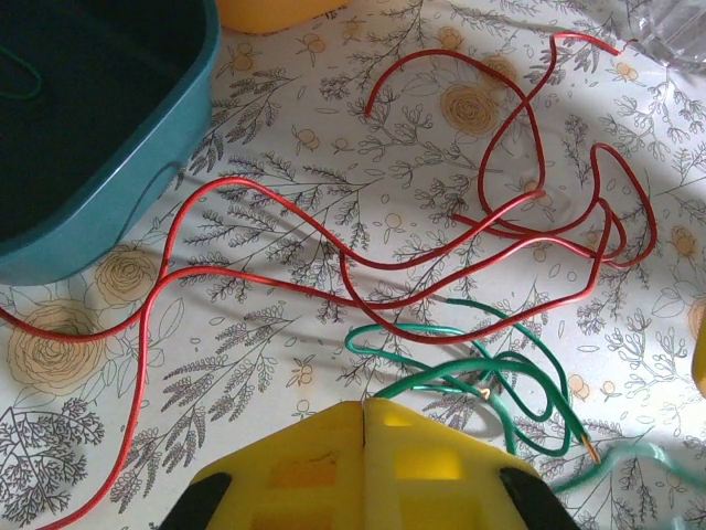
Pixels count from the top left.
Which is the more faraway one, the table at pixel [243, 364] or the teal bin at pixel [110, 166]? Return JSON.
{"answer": "table"}
